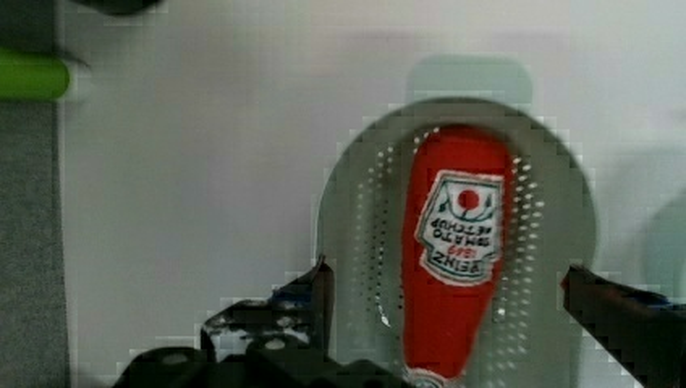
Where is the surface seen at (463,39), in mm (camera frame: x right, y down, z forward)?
(81, -105, 355)

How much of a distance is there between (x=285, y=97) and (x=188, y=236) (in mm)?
125

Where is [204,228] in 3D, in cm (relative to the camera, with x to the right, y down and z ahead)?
(-10.6, 3.1, 36.4)

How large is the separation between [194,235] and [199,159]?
0.056 m

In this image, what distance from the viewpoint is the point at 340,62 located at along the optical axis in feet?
1.216

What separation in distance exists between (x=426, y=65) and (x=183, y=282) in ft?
0.775

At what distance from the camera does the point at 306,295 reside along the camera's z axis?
129 mm

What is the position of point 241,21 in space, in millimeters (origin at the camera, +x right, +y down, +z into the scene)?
(-80, -123, 371)

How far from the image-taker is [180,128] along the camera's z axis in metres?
0.368

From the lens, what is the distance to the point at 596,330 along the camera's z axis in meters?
0.149

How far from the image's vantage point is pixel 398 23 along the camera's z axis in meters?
0.362

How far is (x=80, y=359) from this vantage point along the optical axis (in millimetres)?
357

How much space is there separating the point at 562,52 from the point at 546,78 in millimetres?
20

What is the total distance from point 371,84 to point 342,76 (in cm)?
2.3

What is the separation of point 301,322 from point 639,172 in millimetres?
313

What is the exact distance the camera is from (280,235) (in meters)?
0.366

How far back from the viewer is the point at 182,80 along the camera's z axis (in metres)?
0.370

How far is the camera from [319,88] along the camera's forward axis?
0.372m
